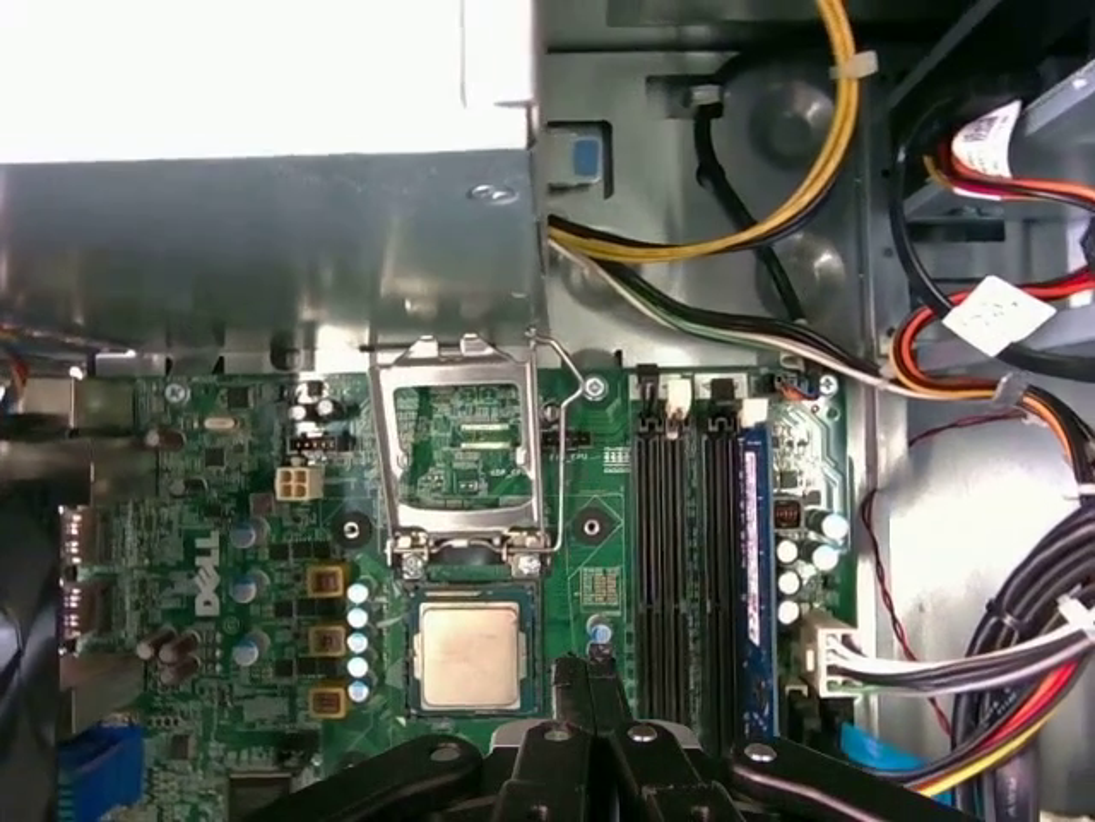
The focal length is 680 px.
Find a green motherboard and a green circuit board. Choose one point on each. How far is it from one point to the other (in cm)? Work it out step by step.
Green motherboard: at (301, 658), depth ~ 21.2 cm
Green circuit board: at (226, 723), depth ~ 21.2 cm
Gap in the image plane ~ 3.2 cm
Depth gap = 21.2 - 21.2 = 0.0 cm
Total distance = sqrt(gap in the image plane**2 + depth gap**2) = sqrt(3.2**2 + 0.0**2) = 3.2 cm
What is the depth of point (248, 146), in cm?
7.3
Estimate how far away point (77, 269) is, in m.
0.12
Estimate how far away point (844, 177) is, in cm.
22.6
